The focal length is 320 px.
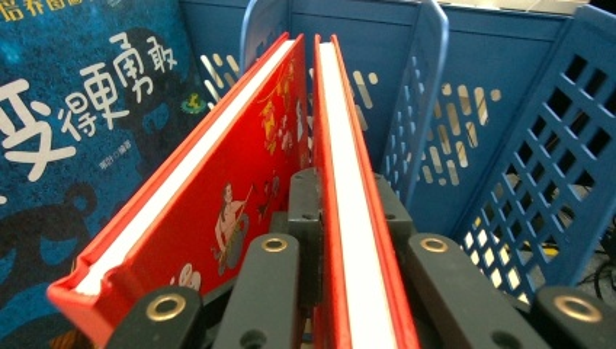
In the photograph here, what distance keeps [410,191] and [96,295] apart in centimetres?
12.6

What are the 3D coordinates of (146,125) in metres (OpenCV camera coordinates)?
(-0.091, -0.027, 0.178)

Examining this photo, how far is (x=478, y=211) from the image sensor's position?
0.822ft

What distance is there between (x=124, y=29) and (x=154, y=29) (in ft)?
0.078

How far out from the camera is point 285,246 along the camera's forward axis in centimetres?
6.7

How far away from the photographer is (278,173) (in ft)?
0.529

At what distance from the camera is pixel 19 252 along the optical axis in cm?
11.8

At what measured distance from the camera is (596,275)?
1.055 meters

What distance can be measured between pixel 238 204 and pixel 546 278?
0.536 feet

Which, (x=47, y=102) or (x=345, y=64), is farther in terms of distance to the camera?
(x=345, y=64)

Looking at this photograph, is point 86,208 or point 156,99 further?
point 156,99

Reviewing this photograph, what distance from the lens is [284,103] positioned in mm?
163

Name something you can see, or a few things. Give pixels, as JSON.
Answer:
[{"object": "red book", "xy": [355, 218]}]

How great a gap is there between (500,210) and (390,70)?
0.125 meters

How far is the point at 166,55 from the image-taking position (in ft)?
0.623

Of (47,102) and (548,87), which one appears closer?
(47,102)

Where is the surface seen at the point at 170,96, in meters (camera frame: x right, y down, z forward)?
(-0.086, -0.049, 0.198)

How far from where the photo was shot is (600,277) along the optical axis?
106.9 centimetres
